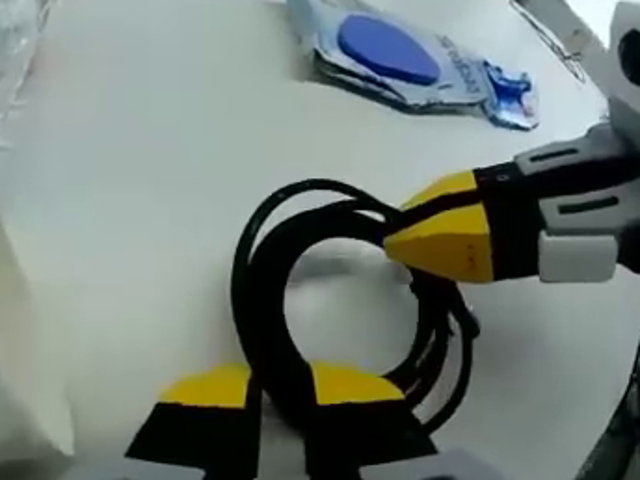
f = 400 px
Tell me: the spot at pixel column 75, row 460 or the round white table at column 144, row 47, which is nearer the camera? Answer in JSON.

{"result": "spot at pixel column 75, row 460"}

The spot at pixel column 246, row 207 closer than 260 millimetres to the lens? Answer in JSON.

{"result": true}

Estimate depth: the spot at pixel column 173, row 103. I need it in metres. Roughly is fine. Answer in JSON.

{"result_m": 0.18}

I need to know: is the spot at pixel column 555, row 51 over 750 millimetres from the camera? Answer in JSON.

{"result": true}

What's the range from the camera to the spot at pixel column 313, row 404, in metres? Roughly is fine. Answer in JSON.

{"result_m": 0.08}

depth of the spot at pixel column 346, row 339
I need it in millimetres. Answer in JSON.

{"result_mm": 170}

